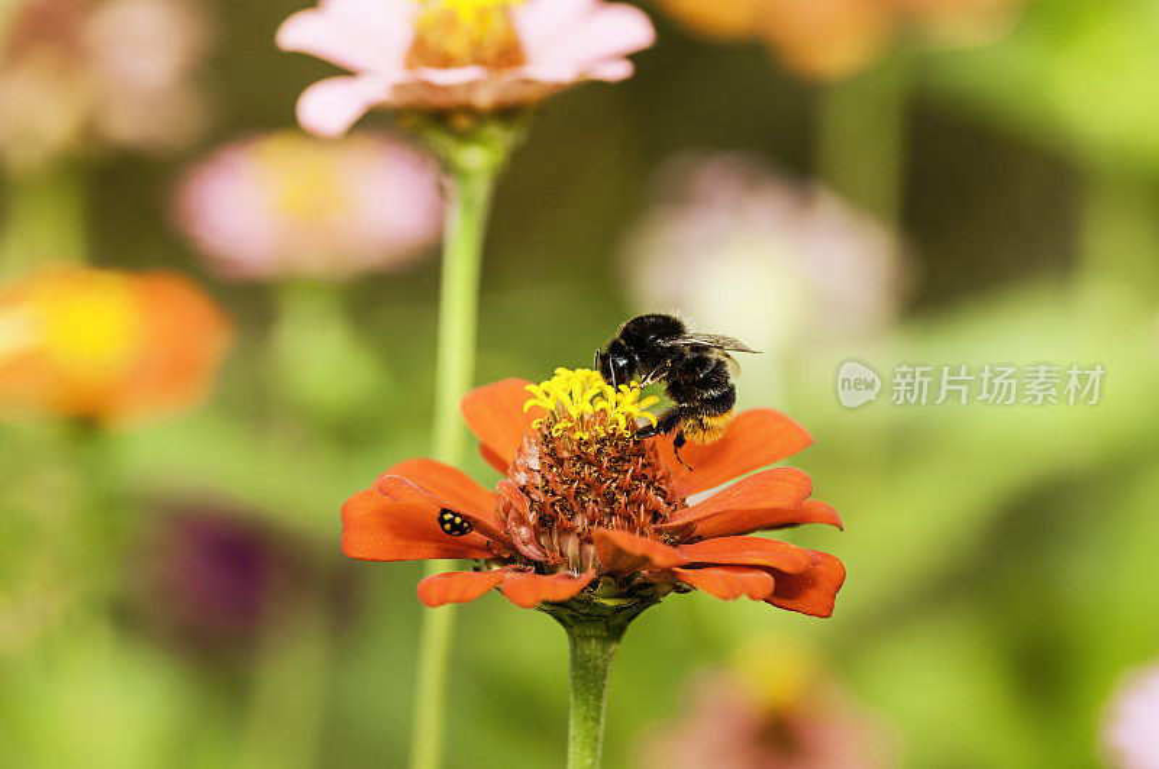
For the log: distance between the flower center disc at pixel <586, 471> and the spot at pixel <535, 226>? Roughly is fine.
approx. 41 cm
Is the yellow pollen floret at pixel <588, 404> further back in the scene than the pink flower at pixel <310, 207>? Return a boolean.
false
Find the depth of the spot at pixel <704, 626>. Roughly is fine.
approx. 39 cm
distance the orange zinnia flower at pixel <599, 509> and the pink flower at pixel <310, 207>
Roughly is fine.
approx. 24 cm
How far is the spot at pixel <535, 226> beyond the spot at pixel <302, 229> as seen from the camera? Roughly is fine.
approx. 20 cm
I need to know which of the flower center disc at pixel <586, 471> and the spot at pixel <229, 655> is farther from the camera.
the spot at pixel <229, 655>
What distance is there between the spot at pixel <302, 229> and the yellow pollen floret at pixel <588, 404>? Roughly is fine.
approx. 22 cm
